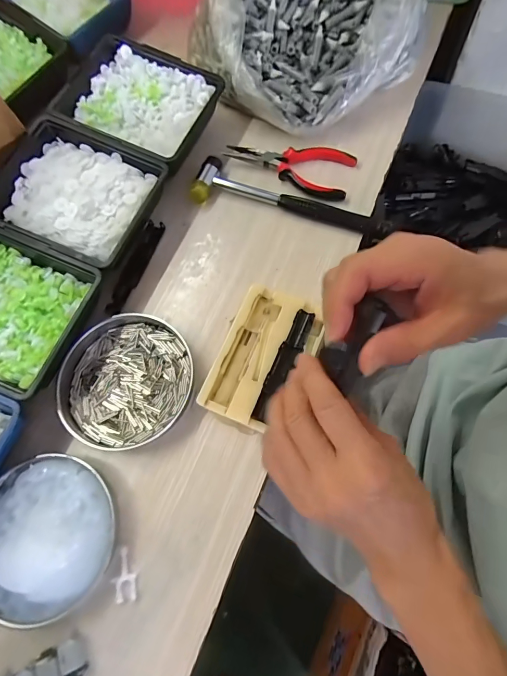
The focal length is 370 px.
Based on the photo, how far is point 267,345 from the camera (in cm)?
36.6

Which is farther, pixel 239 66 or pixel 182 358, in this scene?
pixel 239 66

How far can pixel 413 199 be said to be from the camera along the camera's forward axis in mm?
641

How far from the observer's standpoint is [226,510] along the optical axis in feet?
1.110

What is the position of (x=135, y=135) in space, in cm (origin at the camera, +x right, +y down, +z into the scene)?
(-14.3, -24.4, 44.6)

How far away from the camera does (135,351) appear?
389mm

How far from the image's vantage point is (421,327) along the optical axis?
0.210 metres

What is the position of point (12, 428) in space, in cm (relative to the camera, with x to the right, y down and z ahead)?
(-21.4, 8.0, 32.8)

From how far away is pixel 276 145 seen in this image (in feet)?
1.526

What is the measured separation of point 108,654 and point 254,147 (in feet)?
1.776

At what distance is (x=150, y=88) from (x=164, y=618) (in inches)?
22.00

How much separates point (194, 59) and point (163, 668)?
67.8 cm

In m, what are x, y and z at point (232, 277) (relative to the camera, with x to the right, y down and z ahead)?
(-0.023, -0.069, 0.418)

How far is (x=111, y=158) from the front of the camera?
42.0 cm

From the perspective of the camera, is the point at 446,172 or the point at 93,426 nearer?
the point at 93,426

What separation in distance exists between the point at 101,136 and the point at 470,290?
417 millimetres

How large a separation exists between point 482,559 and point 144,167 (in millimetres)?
502

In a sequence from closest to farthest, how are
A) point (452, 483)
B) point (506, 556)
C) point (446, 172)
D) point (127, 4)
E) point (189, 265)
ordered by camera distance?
point (506, 556), point (452, 483), point (189, 265), point (127, 4), point (446, 172)

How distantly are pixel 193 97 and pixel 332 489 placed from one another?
0.465 metres

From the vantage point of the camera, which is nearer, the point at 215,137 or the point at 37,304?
the point at 37,304

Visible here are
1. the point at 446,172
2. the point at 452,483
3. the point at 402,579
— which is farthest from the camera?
the point at 446,172

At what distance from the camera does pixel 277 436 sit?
0.242m

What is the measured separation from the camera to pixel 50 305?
1.238 ft
